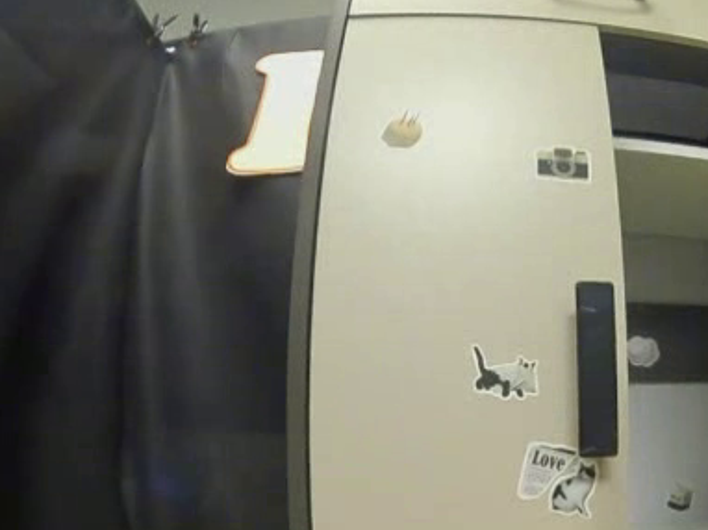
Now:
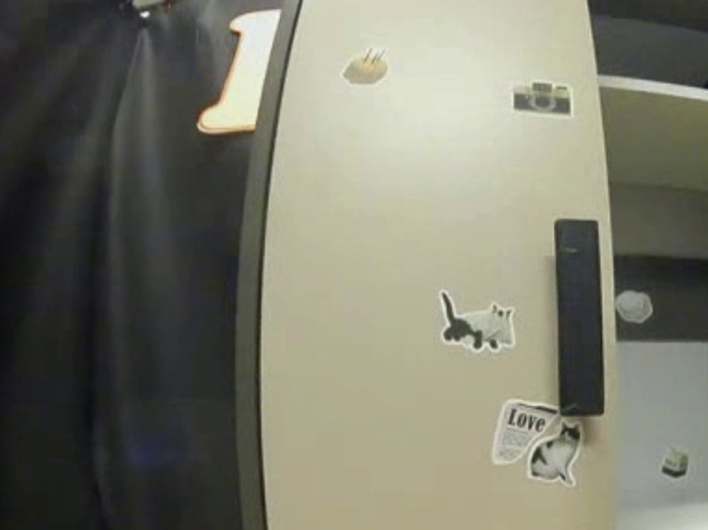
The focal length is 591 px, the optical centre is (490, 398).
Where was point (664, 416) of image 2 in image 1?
[671, 453]
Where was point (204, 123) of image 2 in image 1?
[233, 164]
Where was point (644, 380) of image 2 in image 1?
[653, 421]
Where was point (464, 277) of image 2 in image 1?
[493, 330]
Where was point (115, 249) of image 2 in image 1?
[145, 283]
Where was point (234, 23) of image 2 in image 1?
[259, 63]
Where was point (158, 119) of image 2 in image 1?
[186, 155]
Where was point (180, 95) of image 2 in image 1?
[207, 133]
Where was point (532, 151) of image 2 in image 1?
[555, 214]
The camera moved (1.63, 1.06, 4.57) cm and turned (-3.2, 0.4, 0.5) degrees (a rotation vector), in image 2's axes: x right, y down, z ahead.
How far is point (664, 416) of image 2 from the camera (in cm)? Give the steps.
In image 1: (671, 453)
Lens distortion: too large to triangulate
Estimated depth ≈ 71.6 cm
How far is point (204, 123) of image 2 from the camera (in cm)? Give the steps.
In image 1: (233, 164)
Lens distortion: too large to triangulate
Estimated depth ≈ 70.2 cm
